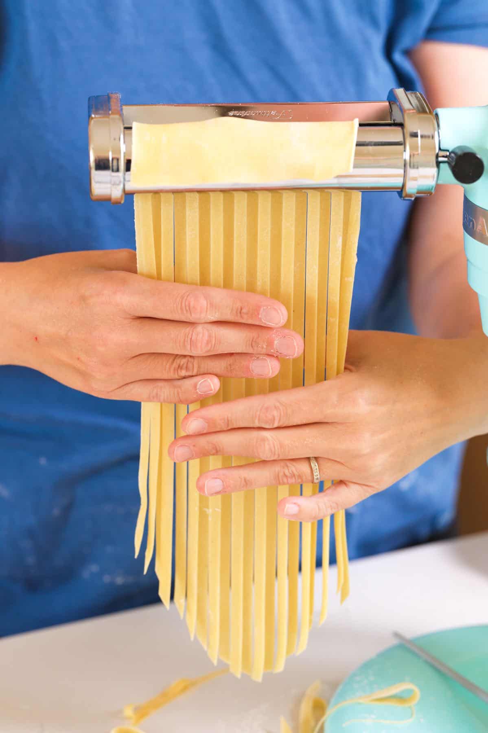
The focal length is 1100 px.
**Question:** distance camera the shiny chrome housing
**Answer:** about 676mm

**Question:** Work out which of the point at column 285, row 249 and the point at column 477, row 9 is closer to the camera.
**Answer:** the point at column 285, row 249

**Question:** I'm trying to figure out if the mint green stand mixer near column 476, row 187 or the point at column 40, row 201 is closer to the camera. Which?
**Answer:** the mint green stand mixer near column 476, row 187

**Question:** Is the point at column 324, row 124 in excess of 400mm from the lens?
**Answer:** yes

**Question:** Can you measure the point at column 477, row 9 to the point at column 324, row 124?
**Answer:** about 398mm

